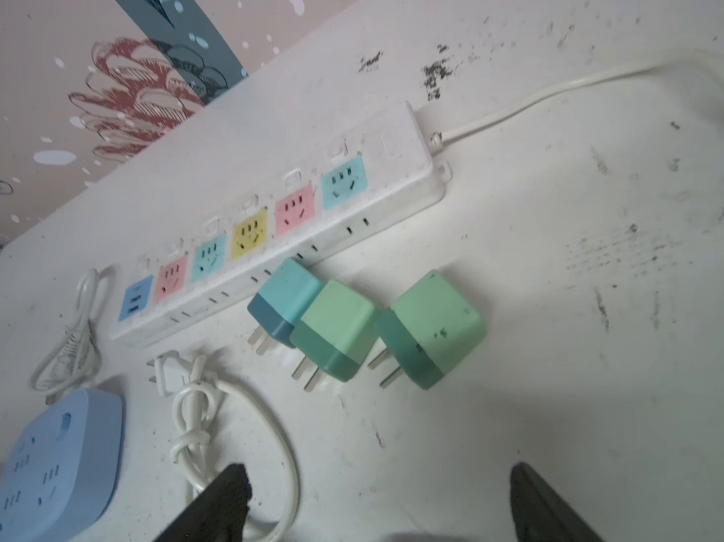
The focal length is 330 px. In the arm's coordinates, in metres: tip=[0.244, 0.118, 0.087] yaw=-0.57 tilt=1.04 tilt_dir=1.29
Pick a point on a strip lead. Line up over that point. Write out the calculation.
Strip lead: pixel (484, 119)
Going straight down, the gripper lands at: (448, 480)
Offset right in the picture ≈ 0.052 m
Offset up in the picture ≈ 0.210 m
Picture right, in the arm's axes = (cos(yaw), sin(yaw)) = (cos(-0.57), sin(-0.57)) = (0.842, -0.540)
Picture up, in the arm's axes = (-sin(yaw), cos(yaw)) = (0.540, 0.842)
Move = offset right · picture right + offset up · picture up = 0.052 · (0.842, -0.540) + 0.210 · (0.540, 0.842) = (0.157, 0.149) m
Target = tip + move = (0.244, 0.118) + (0.157, 0.149) = (0.401, 0.267) m
Length of the move = √(0.157² + 0.149²) = 0.216 m
Lined up already (within 0.02 m)? 0.216 ≥ 0.02, so no
